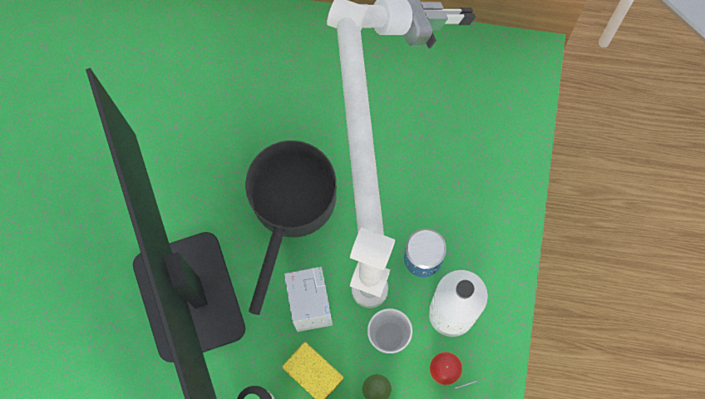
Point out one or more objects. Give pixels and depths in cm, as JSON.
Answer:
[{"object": "ball", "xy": [377, 387], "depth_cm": 217.6}, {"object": "bottle", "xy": [457, 302], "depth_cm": 198.7}]

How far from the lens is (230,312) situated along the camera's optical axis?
2.255 m

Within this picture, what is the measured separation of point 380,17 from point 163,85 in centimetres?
49.8

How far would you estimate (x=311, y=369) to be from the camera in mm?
2202

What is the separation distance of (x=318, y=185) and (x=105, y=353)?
20.21 inches

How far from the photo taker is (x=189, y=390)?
1.779m

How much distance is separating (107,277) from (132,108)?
33.8 cm

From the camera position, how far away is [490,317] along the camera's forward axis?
88.85 inches

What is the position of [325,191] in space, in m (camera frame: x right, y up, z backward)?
(-0.052, 0.015, -2.311)

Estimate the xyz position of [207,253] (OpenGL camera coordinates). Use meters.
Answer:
(-0.277, -0.102, -2.281)

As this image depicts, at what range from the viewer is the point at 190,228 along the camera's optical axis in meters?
2.302

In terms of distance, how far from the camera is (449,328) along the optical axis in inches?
84.36

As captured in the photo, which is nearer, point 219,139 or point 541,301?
point 219,139

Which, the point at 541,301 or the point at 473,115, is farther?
the point at 541,301

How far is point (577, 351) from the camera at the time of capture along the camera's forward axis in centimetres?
295.5

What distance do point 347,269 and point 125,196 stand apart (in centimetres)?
58.6

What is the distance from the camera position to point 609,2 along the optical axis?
3.159 metres

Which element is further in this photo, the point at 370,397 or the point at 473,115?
the point at 473,115
